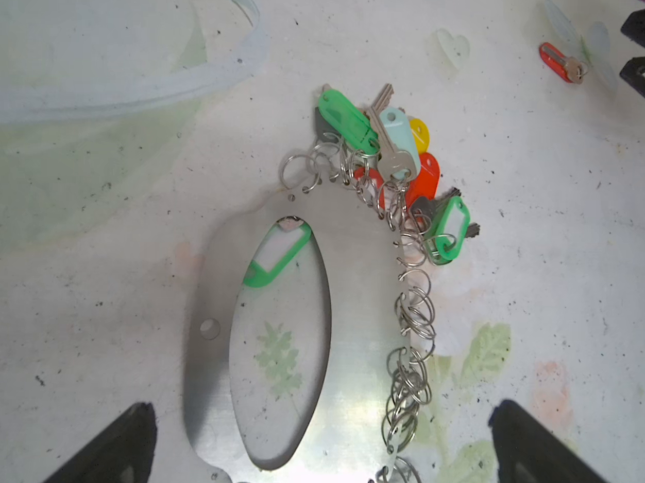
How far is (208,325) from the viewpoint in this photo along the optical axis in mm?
171

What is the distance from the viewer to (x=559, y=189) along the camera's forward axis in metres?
0.29

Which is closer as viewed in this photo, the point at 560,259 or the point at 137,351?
the point at 137,351

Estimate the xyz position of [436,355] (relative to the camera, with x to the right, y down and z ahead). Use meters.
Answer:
(0.071, 0.066, 0.218)

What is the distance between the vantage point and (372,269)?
21.0 cm

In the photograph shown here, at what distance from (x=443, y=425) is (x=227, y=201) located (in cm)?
17.5

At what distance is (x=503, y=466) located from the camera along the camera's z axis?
9.5 centimetres

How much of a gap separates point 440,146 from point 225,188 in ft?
0.52

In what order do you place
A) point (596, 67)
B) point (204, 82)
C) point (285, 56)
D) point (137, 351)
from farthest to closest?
point (596, 67), point (285, 56), point (204, 82), point (137, 351)

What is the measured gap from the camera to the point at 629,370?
284 millimetres

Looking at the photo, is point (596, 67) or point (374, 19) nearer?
point (374, 19)

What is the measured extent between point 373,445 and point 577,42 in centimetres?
41.1

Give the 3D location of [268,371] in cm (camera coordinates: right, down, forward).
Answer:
(-2.8, 6.1, 17.9)

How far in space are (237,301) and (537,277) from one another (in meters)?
0.22

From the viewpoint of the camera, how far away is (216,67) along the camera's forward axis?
7.74 inches

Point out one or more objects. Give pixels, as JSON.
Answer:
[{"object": "keyring", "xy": [357, 398]}]

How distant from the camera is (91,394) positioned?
150 mm

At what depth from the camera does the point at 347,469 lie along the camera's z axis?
0.604 feet
